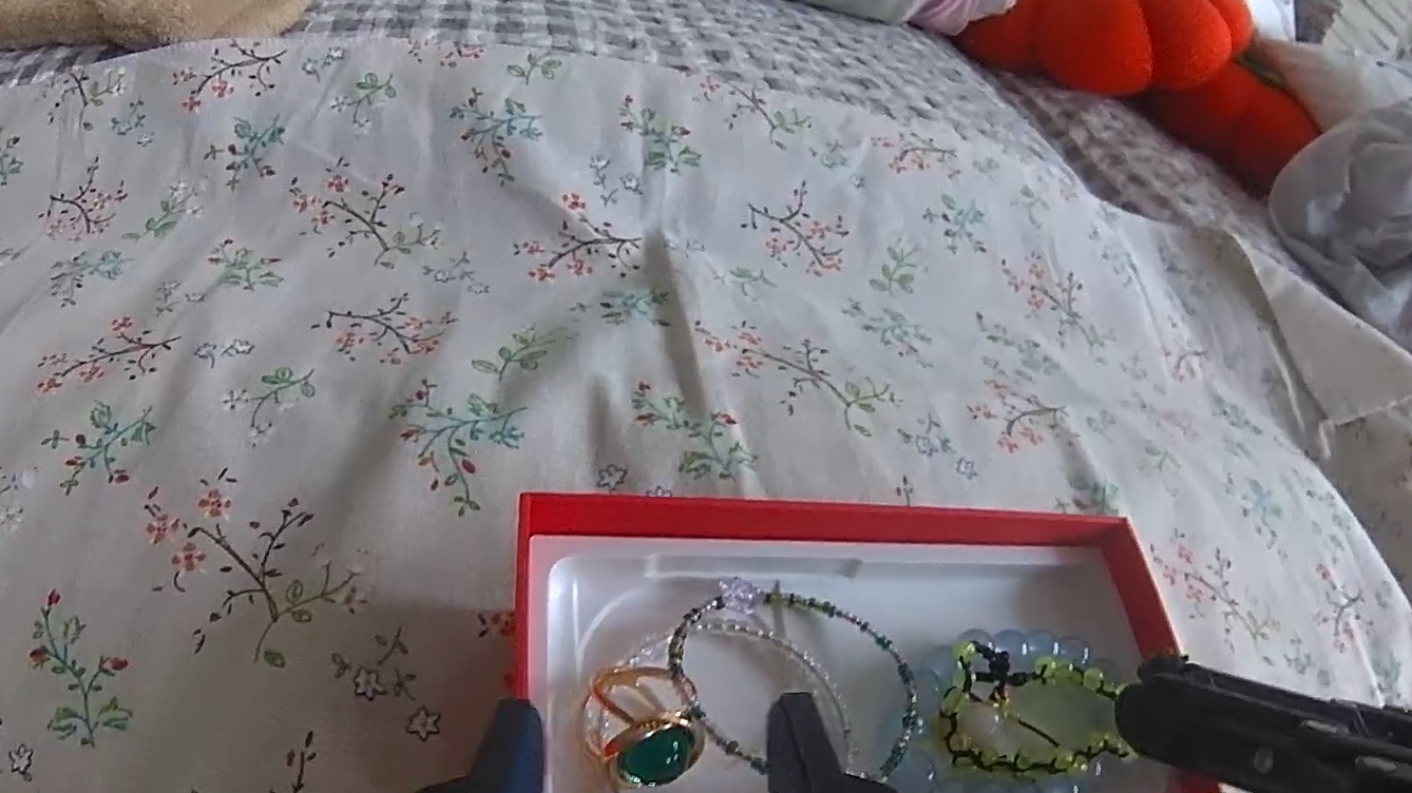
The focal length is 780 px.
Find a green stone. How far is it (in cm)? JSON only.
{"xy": [657, 760], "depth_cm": 15.6}
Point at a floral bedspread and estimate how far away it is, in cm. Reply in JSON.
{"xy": [199, 355], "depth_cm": 25.3}
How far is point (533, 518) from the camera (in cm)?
18.2
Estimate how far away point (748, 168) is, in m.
0.375
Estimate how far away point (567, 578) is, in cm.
18.5
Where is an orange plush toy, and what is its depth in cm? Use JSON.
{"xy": [1114, 26], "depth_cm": 54.7}
